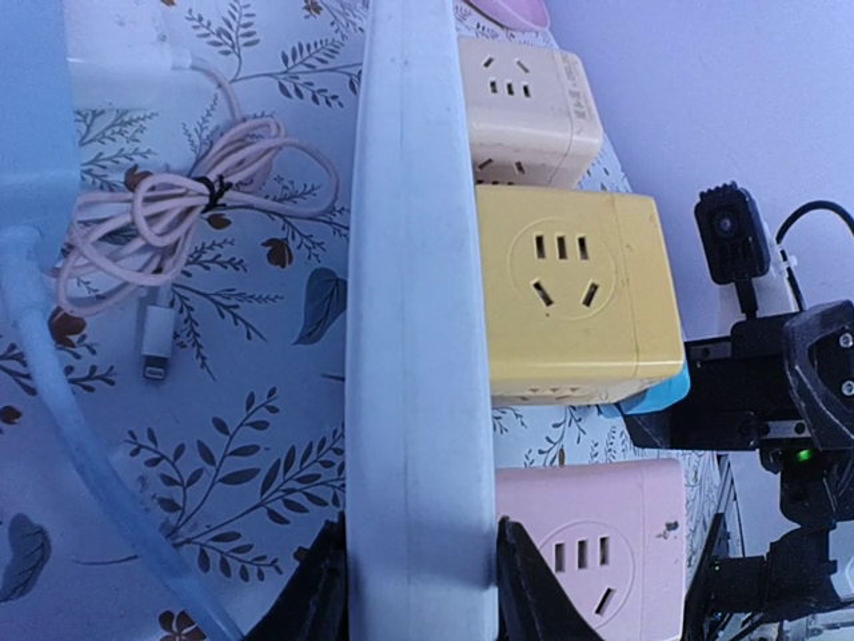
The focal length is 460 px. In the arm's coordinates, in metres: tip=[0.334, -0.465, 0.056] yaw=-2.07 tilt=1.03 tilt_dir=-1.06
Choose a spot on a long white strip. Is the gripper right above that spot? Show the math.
Long white strip: pixel (419, 433)
Spot straight below the gripper: (424, 544)
Error right in the picture ≈ -0.013 m
Error up in the picture ≈ 0.024 m
Picture right, in the arm's axes = (cos(yaw), sin(yaw)) = (cos(-2.07), sin(-2.07)) = (-0.479, -0.878)
Picture up, in the arm's axes = (-sin(yaw), cos(yaw)) = (0.878, -0.479)
Move = error right × picture right + error up × picture up = -0.013 × (-0.479, -0.878) + 0.024 × (0.878, -0.479) = (0.027, 0.000) m
Target = tip + move = (0.334, -0.465) + (0.027, 0.000) = (0.361, -0.465) m
Distance to move = √(0.027² + 0.000²) = 0.027 m
Lined up (within 0.02 m)? 0.027 ≥ 0.02, so no
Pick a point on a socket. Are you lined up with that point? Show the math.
Socket: pixel (535, 127)
Spot straight below the gripper: (424, 544)
Error right in the picture ≈ 0.034 m
Error up in the picture ≈ 0.126 m
Picture right, in the arm's axes = (cos(yaw), sin(yaw)) = (cos(-2.07), sin(-2.07)) = (-0.479, -0.878)
Picture up, in the arm's axes = (-sin(yaw), cos(yaw)) = (0.878, -0.479)
Move = error right × picture right + error up × picture up = 0.034 × (-0.479, -0.878) + 0.126 × (0.878, -0.479) = (0.094, -0.090) m
Target = tip + move = (0.334, -0.465) + (0.094, -0.090) = (0.428, -0.555) m
Distance to move = √(0.094² + (-0.090)²) = 0.130 m
Lined up (within 0.02 m)? 0.130 ≥ 0.02, so no
